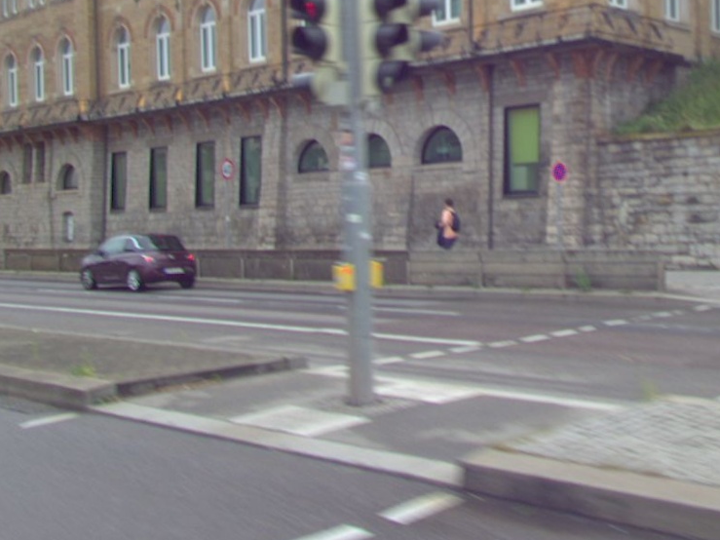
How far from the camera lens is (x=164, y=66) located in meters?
37.3

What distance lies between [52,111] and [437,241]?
79.0 ft

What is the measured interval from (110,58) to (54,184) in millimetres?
5875

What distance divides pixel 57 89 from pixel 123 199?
5.63 meters

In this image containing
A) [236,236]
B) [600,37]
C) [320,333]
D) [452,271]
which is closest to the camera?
[320,333]

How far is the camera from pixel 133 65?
38.4 meters

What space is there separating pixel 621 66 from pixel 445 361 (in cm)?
1604

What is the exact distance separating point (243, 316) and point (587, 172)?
391 inches

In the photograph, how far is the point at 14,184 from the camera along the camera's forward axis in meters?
44.6

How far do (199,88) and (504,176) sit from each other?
14394mm

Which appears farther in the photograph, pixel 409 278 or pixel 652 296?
pixel 409 278

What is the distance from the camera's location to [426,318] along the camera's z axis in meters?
16.1

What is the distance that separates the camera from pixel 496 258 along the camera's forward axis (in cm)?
2041

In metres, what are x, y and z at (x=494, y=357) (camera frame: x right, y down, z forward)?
(1.50, 0.93, 10.73)

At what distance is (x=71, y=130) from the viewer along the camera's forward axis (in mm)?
40527

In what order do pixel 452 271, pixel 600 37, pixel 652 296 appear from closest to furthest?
pixel 652 296, pixel 452 271, pixel 600 37

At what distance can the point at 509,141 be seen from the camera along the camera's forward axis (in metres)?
25.0

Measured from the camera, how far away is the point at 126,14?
126 feet

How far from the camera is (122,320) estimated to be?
56.4 ft

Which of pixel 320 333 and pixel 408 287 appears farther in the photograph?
pixel 408 287

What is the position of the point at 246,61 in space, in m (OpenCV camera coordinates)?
(-3.82, -6.95, 33.56)

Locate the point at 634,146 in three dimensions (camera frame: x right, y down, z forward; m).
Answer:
(6.51, -2.82, 22.39)

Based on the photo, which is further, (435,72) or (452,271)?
(435,72)
